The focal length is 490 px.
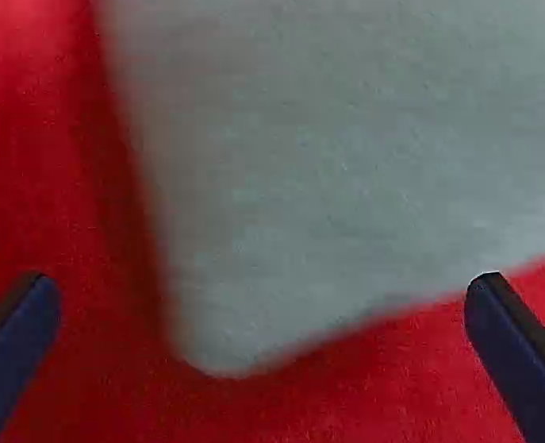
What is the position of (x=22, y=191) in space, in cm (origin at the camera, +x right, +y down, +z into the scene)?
(-8.2, -0.7, 14.7)

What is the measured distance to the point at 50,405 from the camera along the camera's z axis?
0.132 metres

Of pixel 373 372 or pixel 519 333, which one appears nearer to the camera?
pixel 519 333

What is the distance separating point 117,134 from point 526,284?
0.497ft

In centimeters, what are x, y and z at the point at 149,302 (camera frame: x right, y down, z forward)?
(-3.7, 2.5, 14.4)

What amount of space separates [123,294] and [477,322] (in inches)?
3.91

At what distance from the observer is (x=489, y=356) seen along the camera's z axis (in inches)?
3.83

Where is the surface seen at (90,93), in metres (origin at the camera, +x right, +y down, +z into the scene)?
(-0.064, -0.043, 0.159)

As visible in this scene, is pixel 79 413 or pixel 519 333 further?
pixel 79 413

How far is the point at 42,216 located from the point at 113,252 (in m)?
0.027

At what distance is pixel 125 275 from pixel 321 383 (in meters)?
0.067

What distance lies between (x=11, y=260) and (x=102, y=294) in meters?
0.033

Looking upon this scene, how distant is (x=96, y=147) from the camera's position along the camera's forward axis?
0.154 meters

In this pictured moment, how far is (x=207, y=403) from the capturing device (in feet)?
0.450

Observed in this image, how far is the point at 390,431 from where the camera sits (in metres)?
0.139

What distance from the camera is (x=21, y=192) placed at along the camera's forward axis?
0.481 feet

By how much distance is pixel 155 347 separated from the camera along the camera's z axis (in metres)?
0.140

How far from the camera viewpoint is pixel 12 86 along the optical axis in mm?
156

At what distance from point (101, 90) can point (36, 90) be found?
0.025 m

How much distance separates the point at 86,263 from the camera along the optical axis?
0.472 feet
